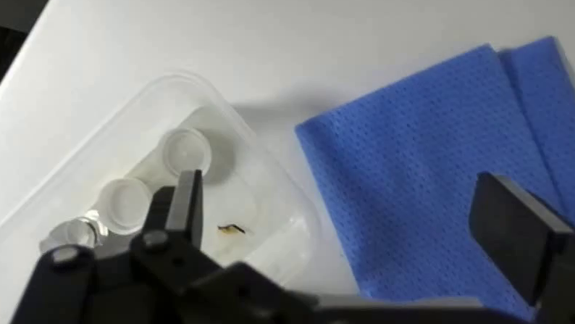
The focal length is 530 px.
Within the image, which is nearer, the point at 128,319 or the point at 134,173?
the point at 128,319

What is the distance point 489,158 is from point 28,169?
0.828 ft

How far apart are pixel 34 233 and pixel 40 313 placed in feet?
0.772

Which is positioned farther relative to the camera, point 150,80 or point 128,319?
point 150,80

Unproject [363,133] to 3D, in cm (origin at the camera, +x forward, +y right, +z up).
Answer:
(27.3, 3.8, 1.5)

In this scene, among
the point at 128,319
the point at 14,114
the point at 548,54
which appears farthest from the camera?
the point at 14,114

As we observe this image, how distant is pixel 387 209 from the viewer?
0.273 m

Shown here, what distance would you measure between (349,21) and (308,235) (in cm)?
11.6

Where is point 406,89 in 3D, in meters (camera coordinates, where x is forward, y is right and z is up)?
(0.272, 0.060, 0.037)

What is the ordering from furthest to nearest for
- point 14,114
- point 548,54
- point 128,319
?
point 14,114 → point 548,54 → point 128,319

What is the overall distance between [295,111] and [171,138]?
0.069 metres

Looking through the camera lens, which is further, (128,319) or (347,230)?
(347,230)

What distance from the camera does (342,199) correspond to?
10.82 inches

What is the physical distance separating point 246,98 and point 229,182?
46 mm

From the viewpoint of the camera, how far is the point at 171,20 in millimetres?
287

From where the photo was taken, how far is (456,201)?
0.277 meters

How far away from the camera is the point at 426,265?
0.275 metres

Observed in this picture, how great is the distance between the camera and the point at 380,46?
0.280m

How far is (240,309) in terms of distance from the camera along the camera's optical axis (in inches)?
3.51

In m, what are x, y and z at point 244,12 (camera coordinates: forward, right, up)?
(0.283, -0.024, 0.081)

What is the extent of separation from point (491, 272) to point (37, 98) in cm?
26.3

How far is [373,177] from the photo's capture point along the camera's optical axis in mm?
273

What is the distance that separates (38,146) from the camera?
29.8 cm
